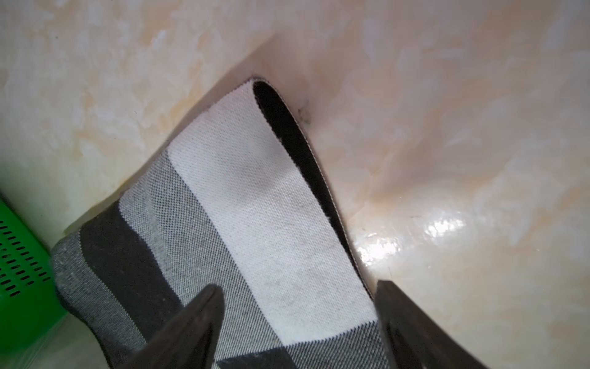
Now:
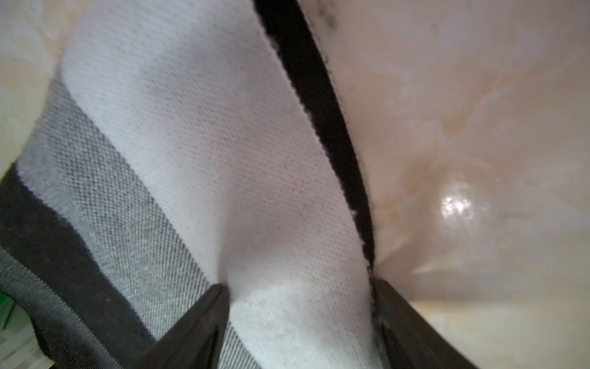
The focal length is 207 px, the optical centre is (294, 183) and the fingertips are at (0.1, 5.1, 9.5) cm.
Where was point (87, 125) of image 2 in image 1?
[177, 179]
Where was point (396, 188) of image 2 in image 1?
[352, 204]
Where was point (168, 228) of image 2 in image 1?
[217, 238]
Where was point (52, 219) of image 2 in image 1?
[134, 240]
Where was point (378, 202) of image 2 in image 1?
[343, 213]
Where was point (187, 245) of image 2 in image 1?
[229, 249]
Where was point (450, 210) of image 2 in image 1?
[381, 216]
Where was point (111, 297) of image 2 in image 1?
[166, 297]
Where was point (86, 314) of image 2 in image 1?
[140, 316]
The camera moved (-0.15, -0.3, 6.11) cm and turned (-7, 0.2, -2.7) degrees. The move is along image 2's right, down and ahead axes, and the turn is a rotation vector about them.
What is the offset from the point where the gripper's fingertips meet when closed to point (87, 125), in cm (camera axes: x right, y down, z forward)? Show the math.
Match in image 1: (177, 179)
Lens distortion: small
Without the rotation = (177, 179) rotated by (7, -0.2, 2.7) degrees = (176, 148)
Shift in x = 176 - 87 = 89 px
Pixels from centre = 176 - 294 = -118 px
Depth = (focal length · move right - pixels from centre · move ahead) / shift = (207 · (-0.15) - (-118) · 6.11) / 89 = (-31.05 - (-720.98)) / 89 = 689.93 / 89 = 7.8 cm
Right of the camera ≈ -7.9 cm
Down from the camera ≈ -2.0 cm
Offset = (right, down, depth) - fingertips = (-7.9, -2.0, 7.8) - (0.1, 5.1, 9.5) = (-8.0, -7.1, -1.7) cm
Between the fingers? no
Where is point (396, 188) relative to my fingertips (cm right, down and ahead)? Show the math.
Match in image 1: (352, 204)
Lens distortion: small
Without the rotation = (352, 204) rotated by (7, -0.2, 2.7) degrees = (350, 181)
Shift in x = 350 - 396 = -46 px
Pixels from centre = 350 - 294 = 56 px
Depth = (focal length · move right - pixels from centre · move ahead) / shift = (207 · (-0.15) - 56 · 6.11) / (-46) = (-31.05 - 342.16) / (-46) = -373.21 / (-46) = 8.1 cm
Right of the camera = (x - centre x) · depth / focal length = (396 - 294) · 8.1 / 207 = 4.0 cm
Down from the camera = (y - centre y) · depth / focal length = (188 - 183) · 8.1 / 207 = 0.2 cm
Offset = (right, down, depth) - fingertips = (4.0, 0.2, 8.1) - (0.1, 5.1, 9.5) = (3.9, -4.9, -1.4) cm
Between the fingers? no
